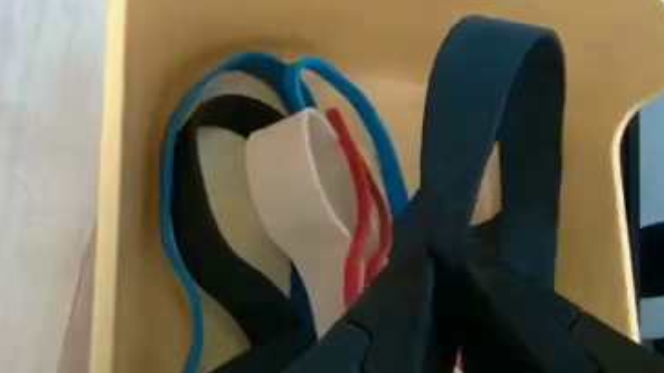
<question>Of pixel 520,291 and pixel 310,22, is the latter farther from the camera?</question>
<answer>Yes.</answer>
<question>how far is pixel 520,291 from pixel 236,350 in real life
In metres, please. Digits only.</question>
<answer>0.106</answer>
<question>Tell me the distance from the viewpoint to pixel 202,77. In metres, please. Digits only.</question>
<answer>0.167</answer>
<question>Farther one, pixel 236,350 or pixel 456,234?</question>
<answer>pixel 236,350</answer>
<question>i need the depth for pixel 207,211
In metres, please. Digits only.</question>
<answer>0.160</answer>
<question>How far does the camera sit from pixel 397,362? In metres, please. Digits only.</question>
<answer>0.063</answer>
<question>distance pixel 397,362 and pixel 310,22
In metres, please. Digits only.</question>
<answer>0.118</answer>
